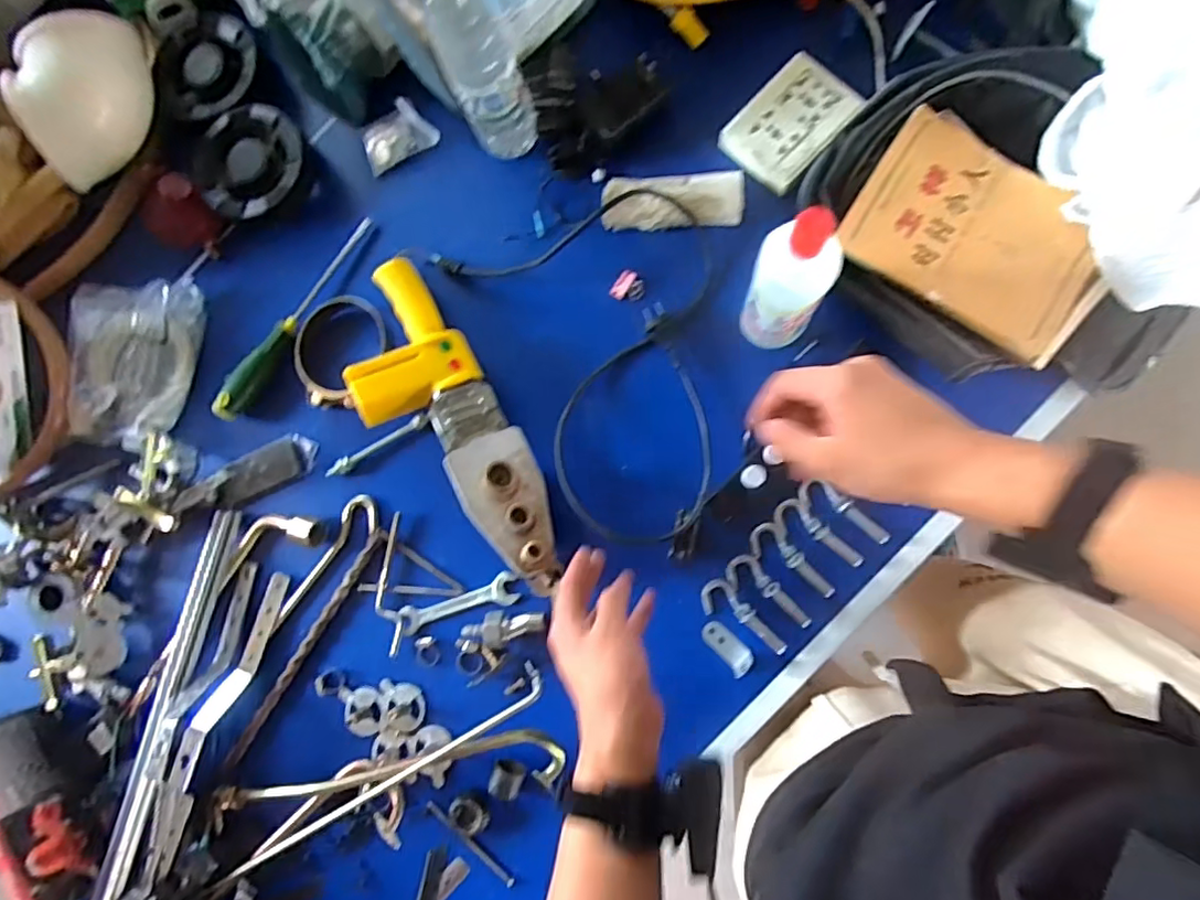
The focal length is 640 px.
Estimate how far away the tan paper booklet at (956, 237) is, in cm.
55.5
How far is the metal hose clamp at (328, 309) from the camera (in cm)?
65.6
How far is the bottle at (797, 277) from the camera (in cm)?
51.2
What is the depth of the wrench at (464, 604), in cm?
62.9
